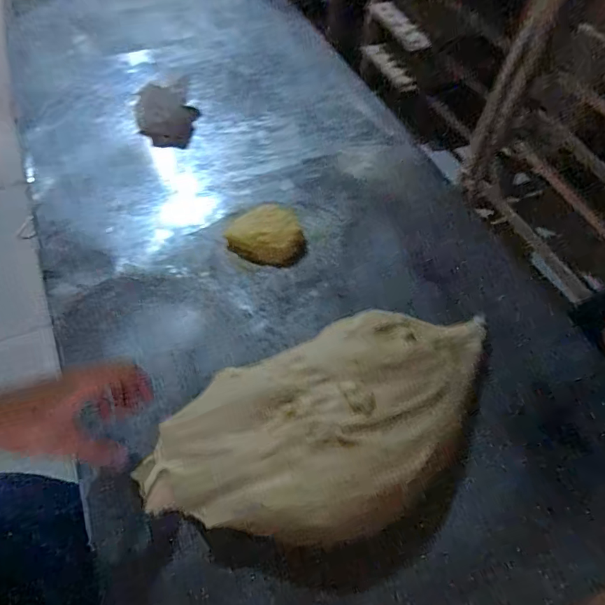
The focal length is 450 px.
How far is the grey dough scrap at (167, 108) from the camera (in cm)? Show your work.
Edges: (183, 76), (183, 149)
Actual span ≈ 13.2 cm
Span in the image = 149 - 76 = 73 px
Depth = focal length * actual span / span in the image = 450 * 13.2 / 73 = 81.4 cm
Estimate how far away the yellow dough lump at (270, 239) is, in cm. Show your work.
Edges: (223, 236), (304, 236)
Actual span ≈ 11.9 cm
Span in the image = 304 - 223 = 81 px
Depth = focal length * actual span / span in the image = 450 * 11.9 / 81 = 66.1 cm
